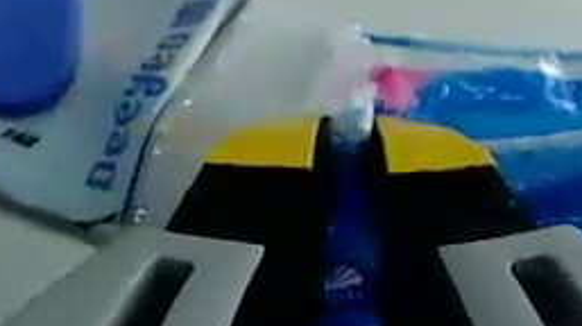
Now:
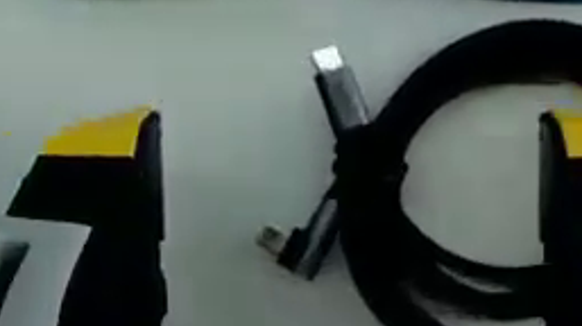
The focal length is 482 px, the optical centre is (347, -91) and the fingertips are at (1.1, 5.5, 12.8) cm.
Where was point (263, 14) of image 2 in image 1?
[41, 273]
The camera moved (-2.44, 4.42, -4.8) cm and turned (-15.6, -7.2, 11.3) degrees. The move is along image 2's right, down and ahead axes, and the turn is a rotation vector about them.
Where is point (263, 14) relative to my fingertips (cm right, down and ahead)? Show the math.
Same point in image 1: (41, 273)
Lens distortion: too large to triangulate
Depth by eye ≈ 16.3 cm
Right of the camera ≈ -2.9 cm
Down from the camera ≈ 3.7 cm
Offset = (right, down, depth) − fingertips = (-2.9, 3.7, 16.3) − (1.1, 5.5, 12.8) = (-4.0, -1.8, 3.5) cm
Between the fingers? no
